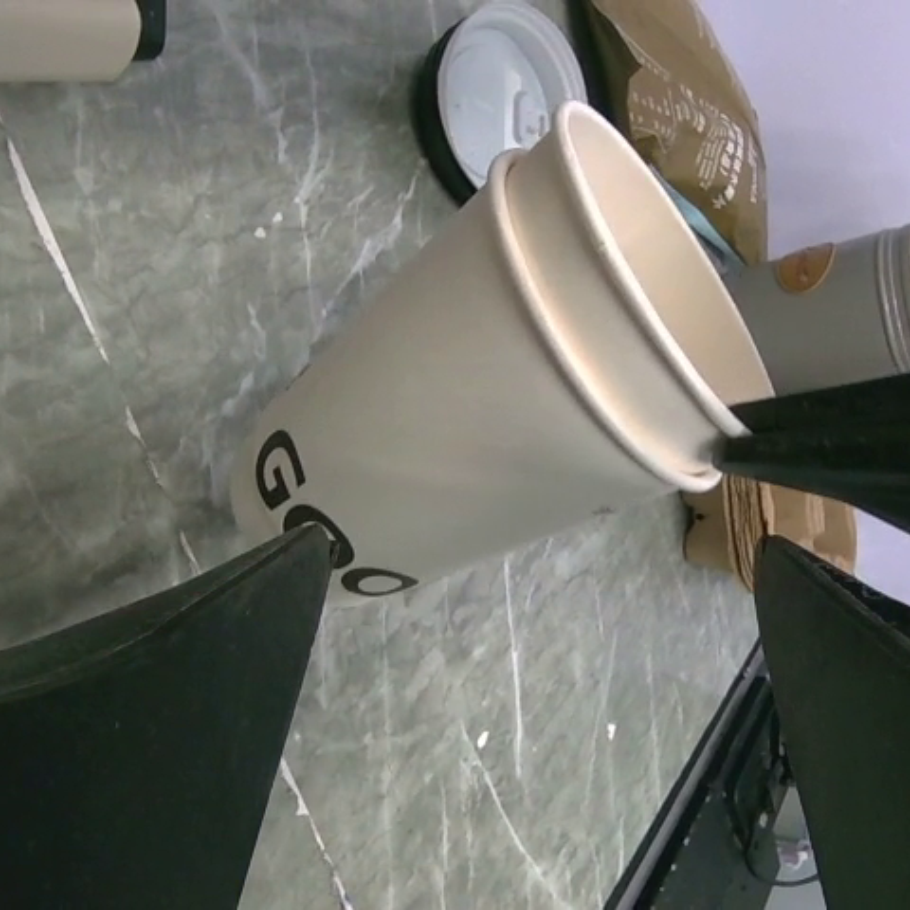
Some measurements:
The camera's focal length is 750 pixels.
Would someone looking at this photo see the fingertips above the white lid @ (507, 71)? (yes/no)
No.
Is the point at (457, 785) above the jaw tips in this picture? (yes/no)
No.
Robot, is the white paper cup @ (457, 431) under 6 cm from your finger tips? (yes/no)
Yes
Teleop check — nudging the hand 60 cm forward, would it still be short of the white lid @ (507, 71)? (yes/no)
No
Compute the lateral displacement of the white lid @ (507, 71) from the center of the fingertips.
That's 2.6 cm to the left.
